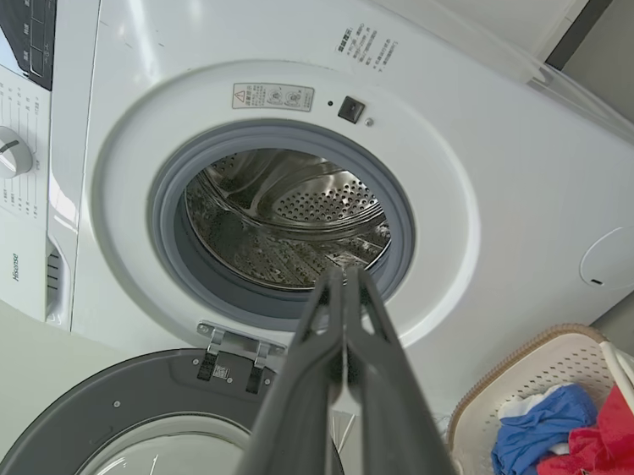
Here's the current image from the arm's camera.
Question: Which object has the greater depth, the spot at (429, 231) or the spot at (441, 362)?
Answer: the spot at (441, 362)

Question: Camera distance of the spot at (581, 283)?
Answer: 53 cm

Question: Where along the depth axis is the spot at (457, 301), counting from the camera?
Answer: 56 cm

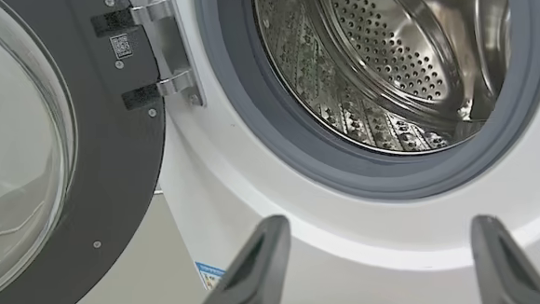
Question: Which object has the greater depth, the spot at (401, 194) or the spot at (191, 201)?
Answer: the spot at (191, 201)

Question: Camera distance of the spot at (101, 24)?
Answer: 48 cm

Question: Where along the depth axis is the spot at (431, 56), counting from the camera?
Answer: 76 cm

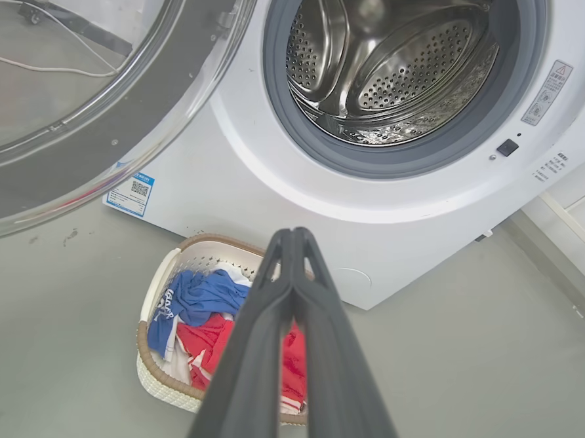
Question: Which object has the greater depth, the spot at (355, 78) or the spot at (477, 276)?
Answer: the spot at (477, 276)

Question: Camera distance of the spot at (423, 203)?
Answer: 54 cm

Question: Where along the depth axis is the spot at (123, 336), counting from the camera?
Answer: 51 cm

